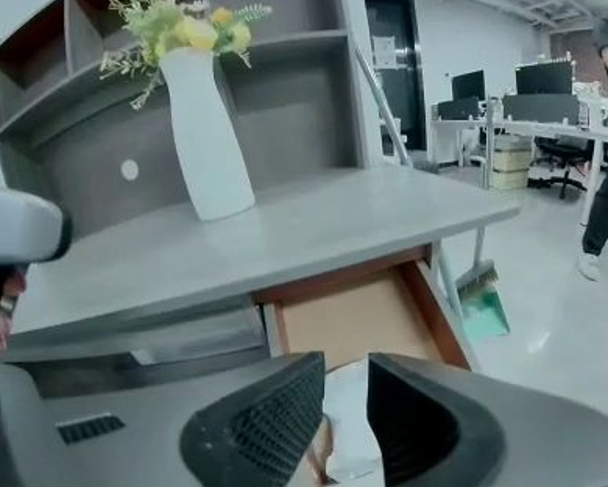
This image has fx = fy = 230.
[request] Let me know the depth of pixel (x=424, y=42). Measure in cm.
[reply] Approximately 251 cm.
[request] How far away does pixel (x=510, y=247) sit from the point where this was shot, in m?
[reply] 1.20 m from the camera.
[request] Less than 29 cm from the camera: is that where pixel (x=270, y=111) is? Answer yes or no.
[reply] no
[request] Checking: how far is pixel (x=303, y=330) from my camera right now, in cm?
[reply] That's 28 cm.
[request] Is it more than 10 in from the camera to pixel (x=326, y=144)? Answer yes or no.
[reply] yes
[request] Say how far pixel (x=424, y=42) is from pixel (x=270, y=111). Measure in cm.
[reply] Around 376 cm.
